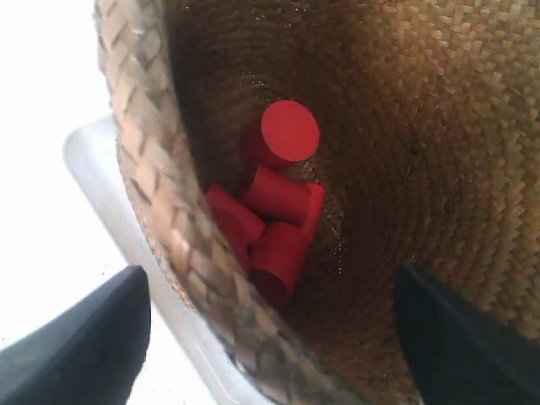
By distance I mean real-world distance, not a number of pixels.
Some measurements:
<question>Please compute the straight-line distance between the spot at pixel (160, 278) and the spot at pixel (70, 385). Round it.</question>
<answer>24 centimeters</answer>
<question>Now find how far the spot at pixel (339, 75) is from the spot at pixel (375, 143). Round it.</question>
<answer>Close to 6 centimeters.</answer>
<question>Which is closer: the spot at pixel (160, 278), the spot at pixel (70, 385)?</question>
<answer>Looks like the spot at pixel (70, 385).</answer>
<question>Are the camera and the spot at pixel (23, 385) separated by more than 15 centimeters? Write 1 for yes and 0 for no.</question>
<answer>0</answer>
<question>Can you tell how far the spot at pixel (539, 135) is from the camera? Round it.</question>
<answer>It's about 25 centimeters away.</answer>
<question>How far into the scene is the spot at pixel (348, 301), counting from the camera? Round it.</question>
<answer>I'd estimate 28 centimeters.</answer>
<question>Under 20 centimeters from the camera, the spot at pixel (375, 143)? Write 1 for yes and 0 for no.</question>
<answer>0</answer>
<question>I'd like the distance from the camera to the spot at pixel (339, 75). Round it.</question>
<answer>Around 33 centimeters.</answer>
